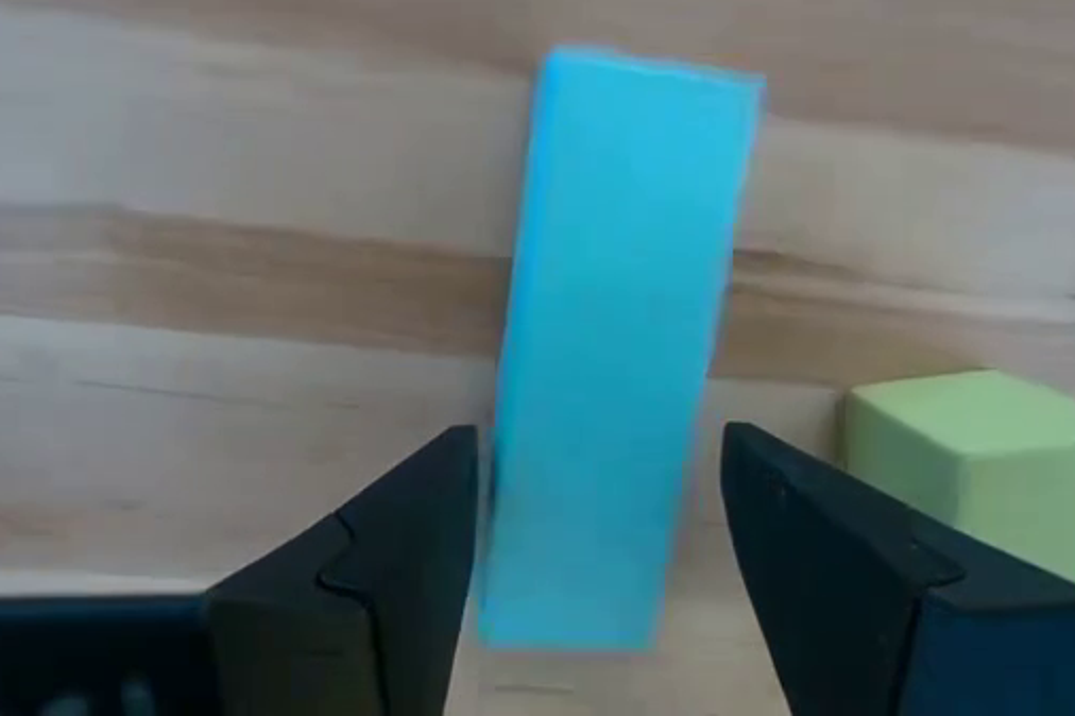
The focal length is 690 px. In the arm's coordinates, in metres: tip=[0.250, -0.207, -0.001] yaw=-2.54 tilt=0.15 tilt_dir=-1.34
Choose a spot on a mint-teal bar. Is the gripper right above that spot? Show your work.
Mint-teal bar: at (617, 355)
Going straight down, the gripper lands at: (608, 452)
Offset right in the image ≈ 0.001 m
Offset up in the image ≈ 0.017 m
Image right, in the arm's axes = (cos(yaw), sin(yaw)) = (cos(-2.54), sin(-2.54)) = (-0.824, -0.566)
Image up, in the arm's axes = (-sin(yaw), cos(yaw)) = (0.566, -0.824)
Move = offset right × image right + offset up × image up = 0.001 × (-0.824, -0.566) + 0.017 × (0.566, -0.824) = (0.009, -0.015) m
Goal = tip + move = (0.250, -0.207) + (0.009, -0.015) = (0.259, -0.222) m
Length of the move = √(0.009² + (-0.015)²) = 0.017 m
Lined up (within 0.02 m)? 0.017 < 0.02, so yes
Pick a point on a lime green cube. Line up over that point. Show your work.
Lime green cube: at (999, 472)
Going straight down, the gripper lands at: (608, 452)
Offset right in the image ≈ 0.054 m
Offset up in the image ≈ 0.001 m
Image right, in the arm's axes = (cos(yaw), sin(yaw)) = (cos(-2.54), sin(-2.54)) = (-0.824, -0.566)
Image up, in the arm's axes = (-sin(yaw), cos(yaw)) = (0.566, -0.824)
Move = offset right × image right + offset up × image up = 0.054 × (-0.824, -0.566) + 0.001 × (0.566, -0.824) = (-0.044, -0.031) m
Goal = tip + move = (0.250, -0.207) + (-0.044, -0.031) = (0.206, -0.238) m
Length of the move = √((-0.044)² + (-0.031)²) = 0.054 m
Lined up before moving (within 0.02 m)? 0.054 ≥ 0.02, so no
